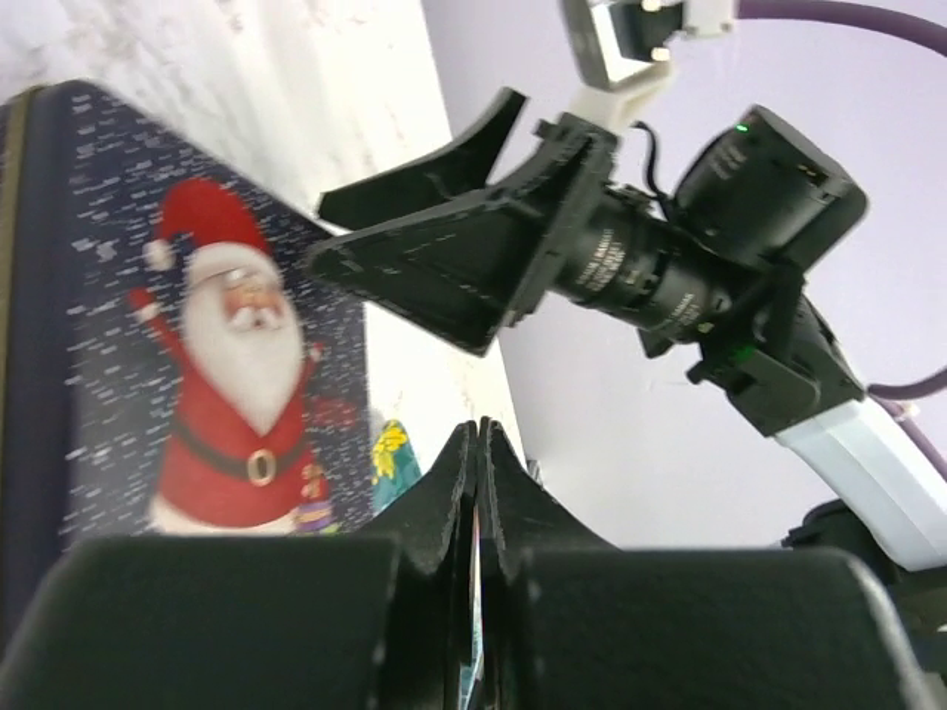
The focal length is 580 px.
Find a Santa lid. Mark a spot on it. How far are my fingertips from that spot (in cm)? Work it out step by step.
Where the fingertips would meet: at (475, 429), depth ≈ 14.9 cm
Santa lid: at (199, 207), depth ≈ 19.6 cm
Ahead = object depth − fingertip depth = 19.6 − 14.9 = 4.7 cm
Right of the fingertips ≈ -9.5 cm
Down from the fingertips ≈ -6.9 cm
Straight-line distance = √(ahead² + right² + down²) = √(4.7² + (-9.5)² + (-6.9)²) = 12.6 cm
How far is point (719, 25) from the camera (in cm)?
23.6
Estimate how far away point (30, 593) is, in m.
0.13
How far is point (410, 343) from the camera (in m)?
0.50
